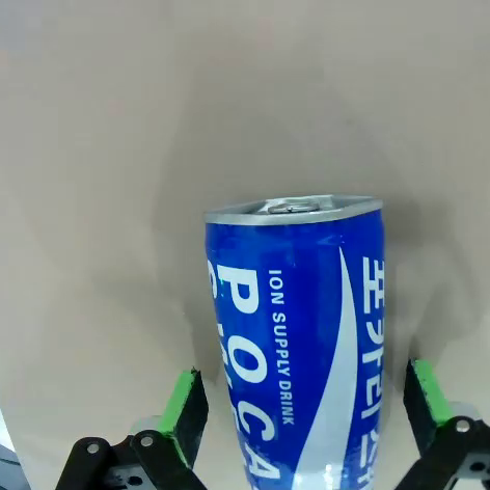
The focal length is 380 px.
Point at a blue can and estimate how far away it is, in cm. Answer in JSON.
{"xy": [296, 264], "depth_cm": 9.1}
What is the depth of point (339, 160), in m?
0.135
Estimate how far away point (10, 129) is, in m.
0.142
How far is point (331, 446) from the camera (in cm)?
10.5
